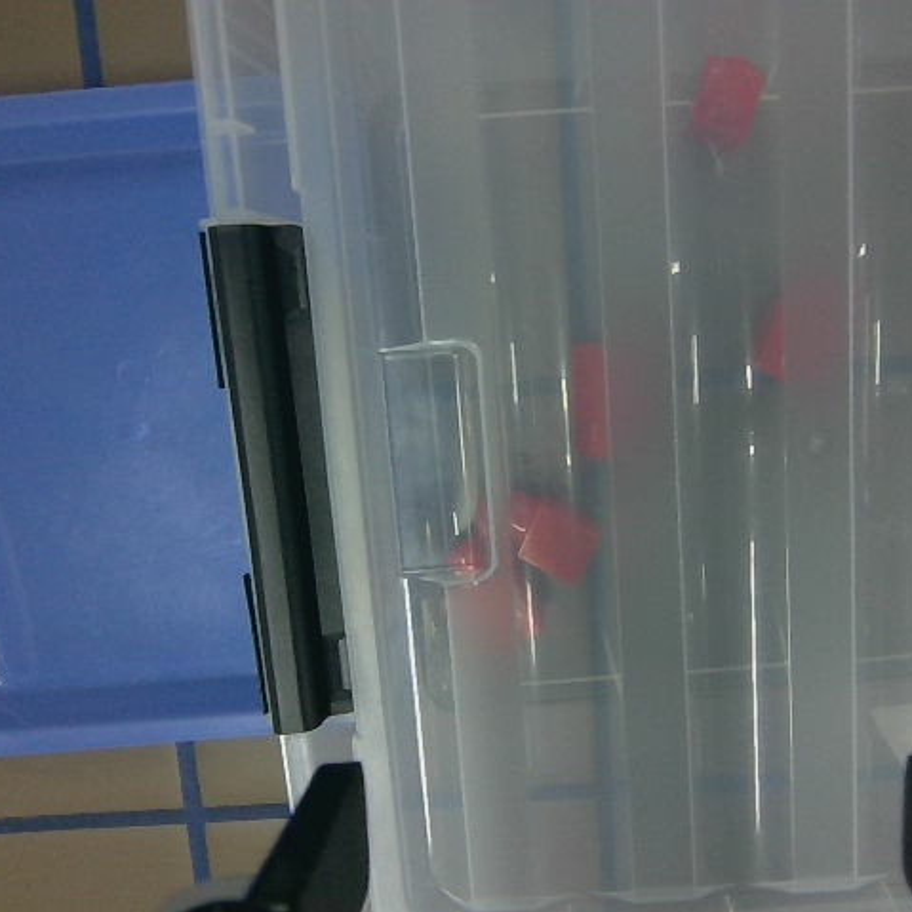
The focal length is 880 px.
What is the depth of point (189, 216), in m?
0.444
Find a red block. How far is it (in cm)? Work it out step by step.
Location: (732, 80)
Opposite edges: (697, 95), (756, 111)
Apparent size = sqrt((756 - 697)**2 + (111 - 95)**2) = 61 px
True size ~ 2.8 cm
Depth = focal length * true size / apparent size = 880 * 2.8 / 61 = 40.4 cm
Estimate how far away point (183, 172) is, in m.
0.441
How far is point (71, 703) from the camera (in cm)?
48.0
